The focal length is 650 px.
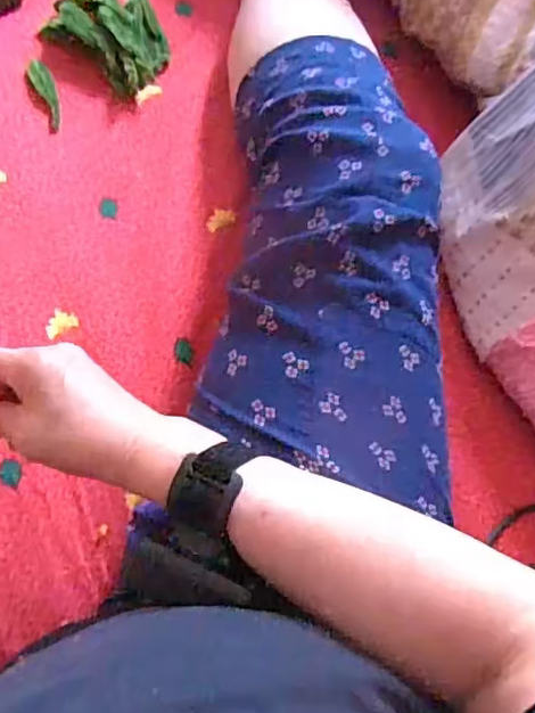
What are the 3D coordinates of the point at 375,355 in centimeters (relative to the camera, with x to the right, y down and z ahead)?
(6.8, 0.0, 40.9)

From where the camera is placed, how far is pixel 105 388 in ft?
1.21

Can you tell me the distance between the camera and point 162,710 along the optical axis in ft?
0.87

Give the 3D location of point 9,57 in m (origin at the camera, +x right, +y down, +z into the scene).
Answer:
(-0.237, -0.275, 0.600)

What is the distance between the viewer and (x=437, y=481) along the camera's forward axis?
410 millimetres

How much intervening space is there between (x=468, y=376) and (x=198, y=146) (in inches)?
12.04

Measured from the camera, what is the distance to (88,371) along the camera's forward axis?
14.51 inches

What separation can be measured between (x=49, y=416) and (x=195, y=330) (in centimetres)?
18.5

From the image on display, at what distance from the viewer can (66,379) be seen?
35.6cm

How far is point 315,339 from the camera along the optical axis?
409mm

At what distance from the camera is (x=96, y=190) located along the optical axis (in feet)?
1.85

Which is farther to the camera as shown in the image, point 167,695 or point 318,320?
point 318,320

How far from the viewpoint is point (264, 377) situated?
0.41 m

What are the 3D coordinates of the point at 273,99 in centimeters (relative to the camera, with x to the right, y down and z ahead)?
(0.5, -19.6, 49.7)

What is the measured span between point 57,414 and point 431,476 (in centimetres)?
22.9

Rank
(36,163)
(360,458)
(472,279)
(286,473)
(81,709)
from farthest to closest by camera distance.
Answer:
(36,163) → (472,279) → (360,458) → (286,473) → (81,709)

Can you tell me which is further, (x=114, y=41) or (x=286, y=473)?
(x=114, y=41)

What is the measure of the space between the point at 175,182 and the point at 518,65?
0.30m

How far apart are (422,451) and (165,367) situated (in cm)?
21.1

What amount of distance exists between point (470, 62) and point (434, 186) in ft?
0.56

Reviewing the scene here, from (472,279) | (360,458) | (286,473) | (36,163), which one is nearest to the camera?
(286,473)

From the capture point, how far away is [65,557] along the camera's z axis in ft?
1.56

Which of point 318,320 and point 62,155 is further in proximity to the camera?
point 62,155
